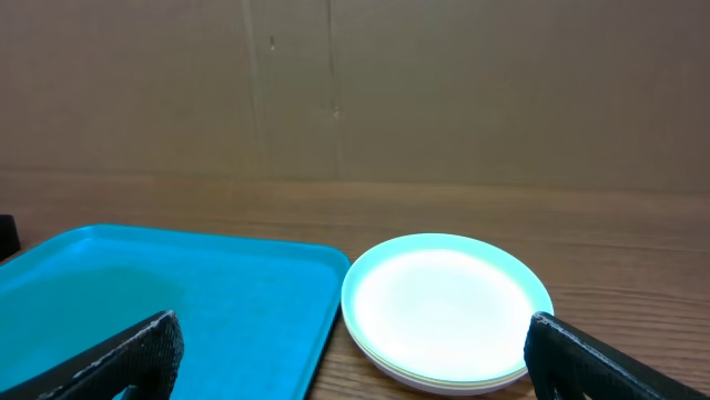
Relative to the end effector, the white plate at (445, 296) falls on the right.
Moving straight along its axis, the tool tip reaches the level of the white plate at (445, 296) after 0.212 m.
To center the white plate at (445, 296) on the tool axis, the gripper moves 0.091 m right and 0.164 m down.
